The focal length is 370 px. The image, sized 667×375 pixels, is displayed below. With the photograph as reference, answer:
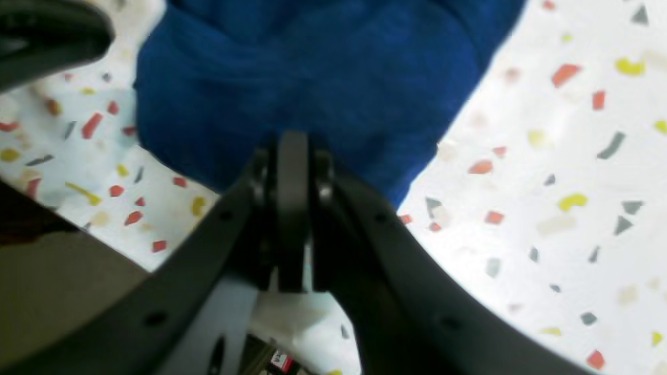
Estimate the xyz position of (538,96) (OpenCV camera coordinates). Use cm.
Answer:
(10.0, -4.5, 18.9)

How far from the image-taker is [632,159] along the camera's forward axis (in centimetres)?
18.4

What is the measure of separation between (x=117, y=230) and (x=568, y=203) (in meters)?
0.251

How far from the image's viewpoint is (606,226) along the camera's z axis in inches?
7.33

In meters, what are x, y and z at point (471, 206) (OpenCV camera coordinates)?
(0.071, 0.010, 0.195)

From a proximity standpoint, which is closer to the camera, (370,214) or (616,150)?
(370,214)

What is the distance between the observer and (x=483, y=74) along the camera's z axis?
192mm

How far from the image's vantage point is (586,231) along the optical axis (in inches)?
7.38

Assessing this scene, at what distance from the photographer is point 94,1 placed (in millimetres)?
227

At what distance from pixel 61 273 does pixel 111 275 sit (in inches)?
7.38

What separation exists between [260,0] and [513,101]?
0.448 feet

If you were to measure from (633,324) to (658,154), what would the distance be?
0.081 metres

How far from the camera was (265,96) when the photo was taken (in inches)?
7.04

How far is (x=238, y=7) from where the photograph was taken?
18.1cm

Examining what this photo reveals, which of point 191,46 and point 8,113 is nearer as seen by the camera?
point 191,46

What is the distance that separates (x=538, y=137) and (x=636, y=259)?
73 millimetres

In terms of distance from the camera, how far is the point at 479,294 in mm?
196

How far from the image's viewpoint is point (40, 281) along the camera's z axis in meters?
1.102

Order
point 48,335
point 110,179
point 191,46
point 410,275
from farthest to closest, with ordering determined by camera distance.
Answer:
point 48,335
point 110,179
point 191,46
point 410,275

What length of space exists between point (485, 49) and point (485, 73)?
1.2cm

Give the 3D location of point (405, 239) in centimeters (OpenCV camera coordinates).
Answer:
(1.5, 1.1, 7.8)

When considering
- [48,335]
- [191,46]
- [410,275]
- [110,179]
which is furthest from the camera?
[48,335]

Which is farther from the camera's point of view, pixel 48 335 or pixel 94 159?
pixel 48 335
